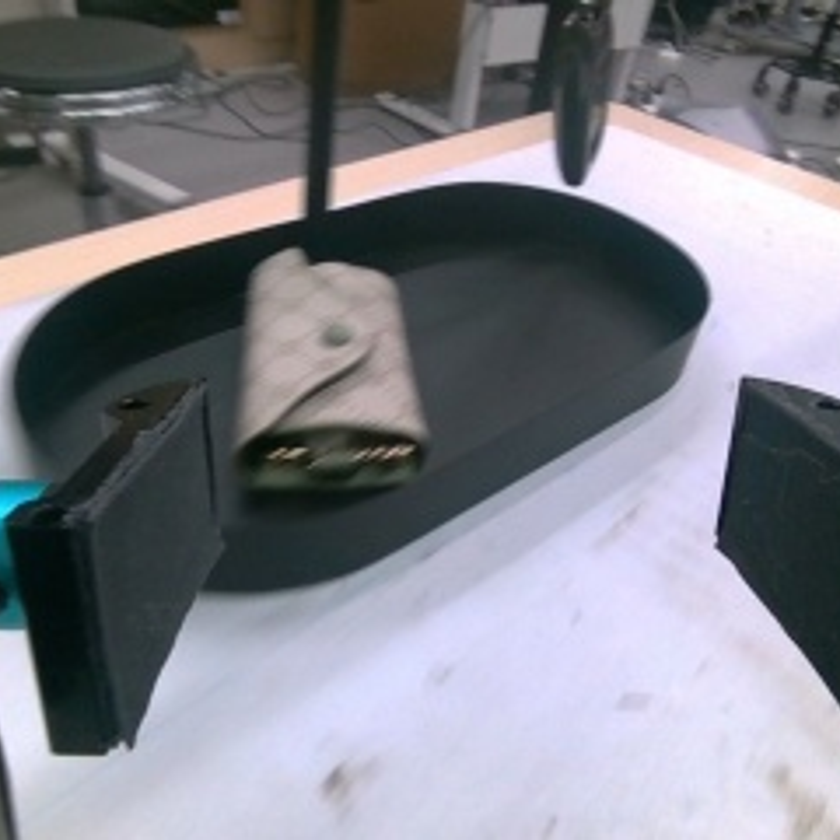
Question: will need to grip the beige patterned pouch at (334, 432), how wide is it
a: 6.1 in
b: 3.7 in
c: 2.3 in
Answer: c

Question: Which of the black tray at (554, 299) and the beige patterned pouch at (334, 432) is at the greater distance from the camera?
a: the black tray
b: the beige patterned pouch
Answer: a

